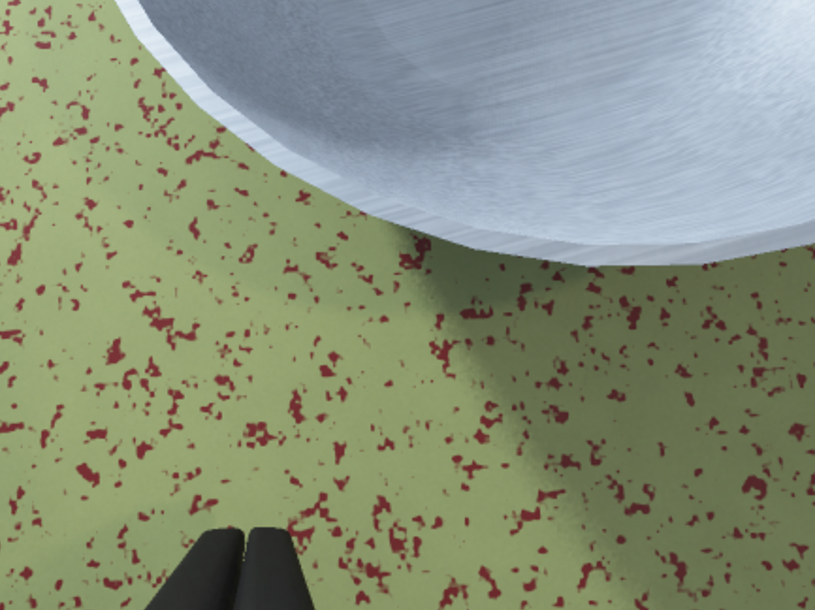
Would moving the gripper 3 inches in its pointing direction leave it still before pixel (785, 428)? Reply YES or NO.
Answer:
NO
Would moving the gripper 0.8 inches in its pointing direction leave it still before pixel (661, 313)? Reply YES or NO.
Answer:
YES
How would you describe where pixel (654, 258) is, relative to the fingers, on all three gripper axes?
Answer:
2 inches to the right, 2 inches up and 0 inches forward
